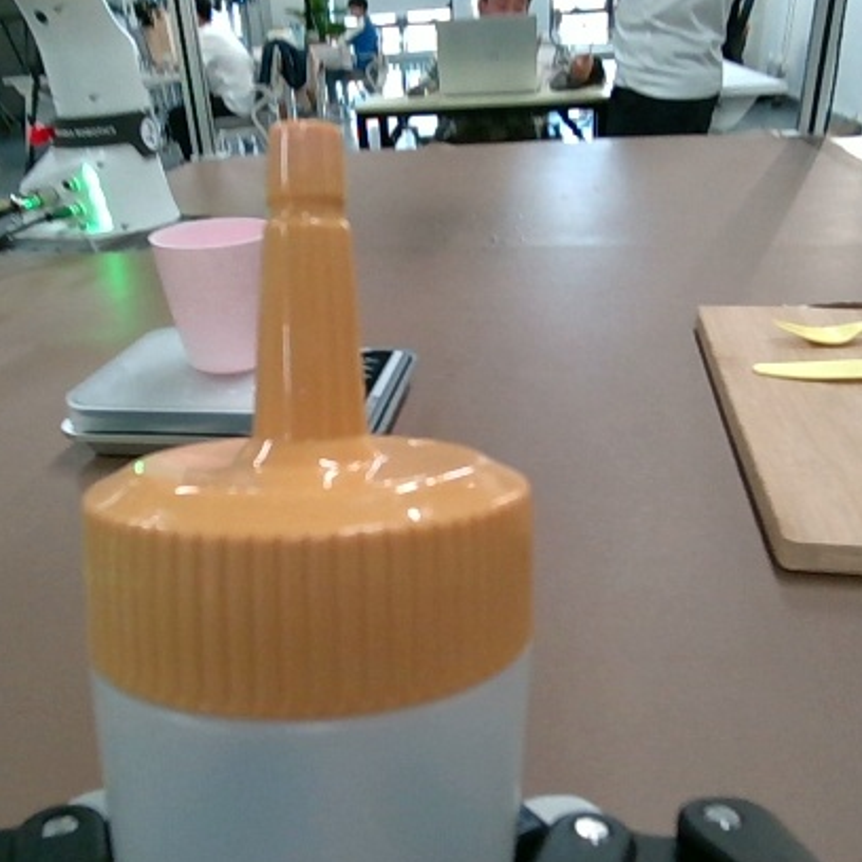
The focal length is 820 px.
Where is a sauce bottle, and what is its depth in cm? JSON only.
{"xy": [309, 664], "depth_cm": 7.6}
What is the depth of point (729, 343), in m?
0.567
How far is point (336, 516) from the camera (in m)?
0.079
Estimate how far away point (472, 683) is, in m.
0.085
